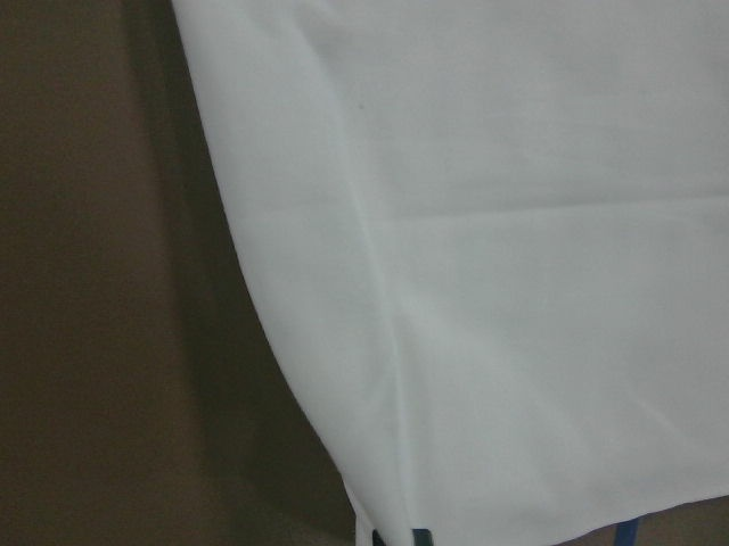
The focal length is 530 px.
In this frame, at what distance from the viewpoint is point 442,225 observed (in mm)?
187

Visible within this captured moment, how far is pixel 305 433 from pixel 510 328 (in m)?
0.084

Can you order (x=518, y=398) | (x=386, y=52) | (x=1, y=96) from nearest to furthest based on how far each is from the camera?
(x=1, y=96), (x=386, y=52), (x=518, y=398)

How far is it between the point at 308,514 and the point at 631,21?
0.218 meters

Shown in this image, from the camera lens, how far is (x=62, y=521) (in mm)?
160

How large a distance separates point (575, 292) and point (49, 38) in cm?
19.4

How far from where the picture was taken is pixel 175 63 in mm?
160

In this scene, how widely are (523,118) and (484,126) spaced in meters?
0.016

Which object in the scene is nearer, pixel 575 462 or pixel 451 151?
pixel 451 151

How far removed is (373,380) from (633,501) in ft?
0.431

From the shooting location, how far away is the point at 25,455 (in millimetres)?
156

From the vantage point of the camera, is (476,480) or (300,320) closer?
(300,320)

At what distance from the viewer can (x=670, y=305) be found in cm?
21.6

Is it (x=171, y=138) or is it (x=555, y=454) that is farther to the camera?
(x=555, y=454)

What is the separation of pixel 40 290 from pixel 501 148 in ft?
0.514

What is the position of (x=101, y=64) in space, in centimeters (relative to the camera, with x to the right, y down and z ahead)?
(-7.7, -6.2, 15.5)

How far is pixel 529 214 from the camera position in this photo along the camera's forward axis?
19.6 centimetres

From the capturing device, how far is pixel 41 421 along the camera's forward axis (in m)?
0.157

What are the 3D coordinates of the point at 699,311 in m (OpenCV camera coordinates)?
(0.140, 0.015, 0.221)

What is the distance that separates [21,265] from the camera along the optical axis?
0.153 m

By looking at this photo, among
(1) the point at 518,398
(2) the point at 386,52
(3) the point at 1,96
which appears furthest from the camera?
(1) the point at 518,398

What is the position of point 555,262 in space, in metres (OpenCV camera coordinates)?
(0.072, -0.005, 0.200)

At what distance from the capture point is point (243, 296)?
17.0cm
